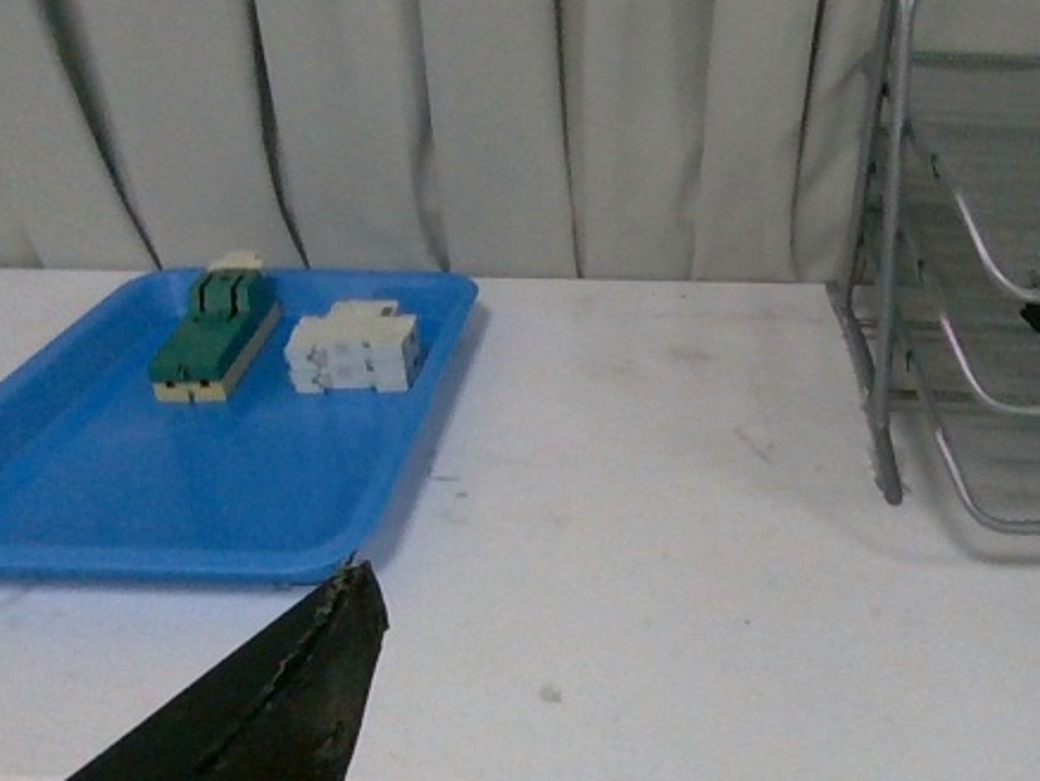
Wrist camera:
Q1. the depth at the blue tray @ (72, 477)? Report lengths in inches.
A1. 21.2

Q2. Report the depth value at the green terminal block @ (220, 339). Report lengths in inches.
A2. 24.0

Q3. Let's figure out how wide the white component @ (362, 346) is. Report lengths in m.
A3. 0.080

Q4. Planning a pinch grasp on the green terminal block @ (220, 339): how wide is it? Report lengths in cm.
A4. 5.4

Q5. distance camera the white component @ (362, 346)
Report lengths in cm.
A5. 58.9

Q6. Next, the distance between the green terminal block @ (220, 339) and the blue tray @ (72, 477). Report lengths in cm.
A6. 12.0

